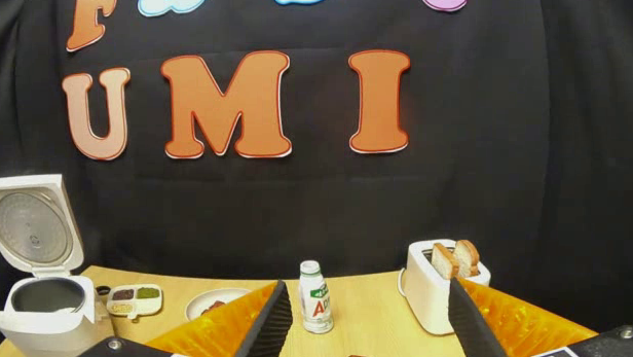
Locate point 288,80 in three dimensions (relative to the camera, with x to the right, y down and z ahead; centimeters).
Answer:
(-7.8, -28.4, 81.9)

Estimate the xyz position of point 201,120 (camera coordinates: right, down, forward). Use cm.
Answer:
(-31.6, -16.7, 84.6)

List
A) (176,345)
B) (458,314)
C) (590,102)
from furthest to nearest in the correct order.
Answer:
1. (590,102)
2. (458,314)
3. (176,345)

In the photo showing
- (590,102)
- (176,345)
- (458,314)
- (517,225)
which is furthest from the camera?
(517,225)

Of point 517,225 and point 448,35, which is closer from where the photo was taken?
point 448,35

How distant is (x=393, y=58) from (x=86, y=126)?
97.5cm

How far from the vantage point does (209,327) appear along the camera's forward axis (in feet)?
0.366

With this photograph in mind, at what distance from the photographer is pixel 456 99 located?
832 millimetres

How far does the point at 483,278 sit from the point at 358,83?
0.612 m

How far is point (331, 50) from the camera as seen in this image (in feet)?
2.622

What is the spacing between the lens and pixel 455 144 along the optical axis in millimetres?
866

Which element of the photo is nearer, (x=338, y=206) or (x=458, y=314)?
(x=458, y=314)

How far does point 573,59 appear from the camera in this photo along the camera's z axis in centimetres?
66.6

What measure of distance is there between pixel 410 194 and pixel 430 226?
0.446 feet

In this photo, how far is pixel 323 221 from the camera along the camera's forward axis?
3.029 feet

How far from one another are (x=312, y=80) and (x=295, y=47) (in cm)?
11.1

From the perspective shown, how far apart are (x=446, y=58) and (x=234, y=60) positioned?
0.583m

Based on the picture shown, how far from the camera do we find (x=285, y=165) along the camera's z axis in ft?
2.890

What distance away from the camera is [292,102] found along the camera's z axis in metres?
0.835

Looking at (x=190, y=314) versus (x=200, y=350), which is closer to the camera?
(x=200, y=350)

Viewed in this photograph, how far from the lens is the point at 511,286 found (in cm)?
95.4

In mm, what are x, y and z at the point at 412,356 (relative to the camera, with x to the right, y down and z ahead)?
(163, 391, 521)

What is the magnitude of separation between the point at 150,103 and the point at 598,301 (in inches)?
55.34
